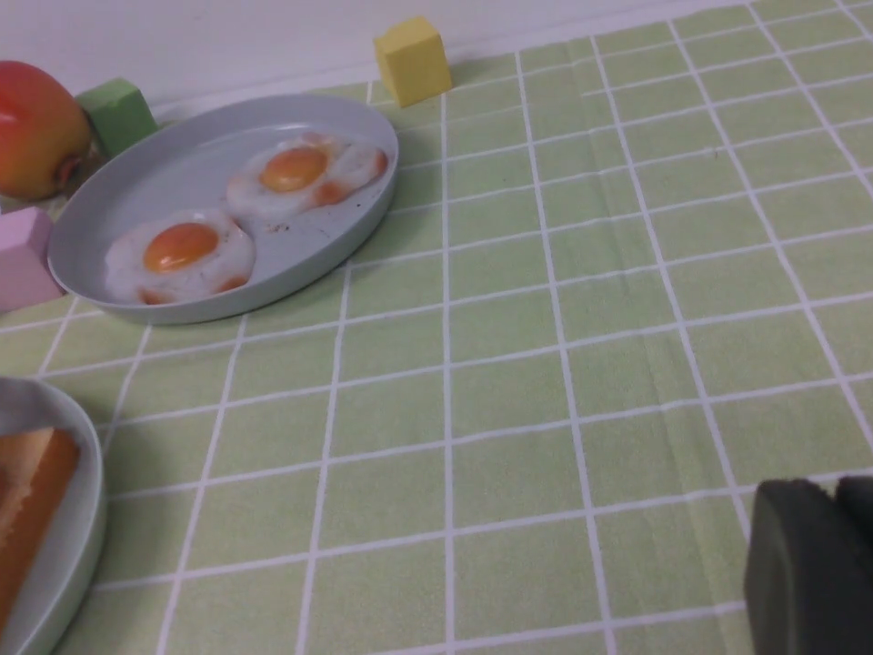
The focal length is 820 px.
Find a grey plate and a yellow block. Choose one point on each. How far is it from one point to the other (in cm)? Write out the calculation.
Grey plate: at (165, 173), depth ≈ 48.7 cm
Yellow block: at (412, 50), depth ≈ 48.1 cm
Difference across the image ≈ 16.1 cm
Depth difference = 48.7 - 48.1 = 0.6 cm
Total distance = √(difference across the image² + depth difference²) = √(16.1² + 0.6²) = 16.1 cm
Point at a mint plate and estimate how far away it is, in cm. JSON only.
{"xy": [69, 547], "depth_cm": 30.1}
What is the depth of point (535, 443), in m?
0.298
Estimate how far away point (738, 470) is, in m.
0.275
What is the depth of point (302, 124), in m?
0.493
